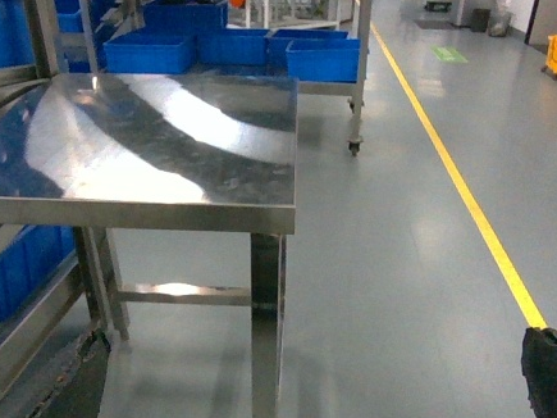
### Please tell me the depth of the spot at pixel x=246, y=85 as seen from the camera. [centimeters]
Approximately 111.3 cm

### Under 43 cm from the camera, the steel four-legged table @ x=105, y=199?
No

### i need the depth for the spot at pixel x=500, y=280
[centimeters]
Approximately 185.8 cm

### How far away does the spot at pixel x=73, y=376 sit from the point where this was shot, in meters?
Approximately 0.081 m

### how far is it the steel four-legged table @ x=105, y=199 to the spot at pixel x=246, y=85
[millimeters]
Approximately 574 mm

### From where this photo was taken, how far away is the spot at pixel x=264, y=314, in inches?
Approximately 27.3 in

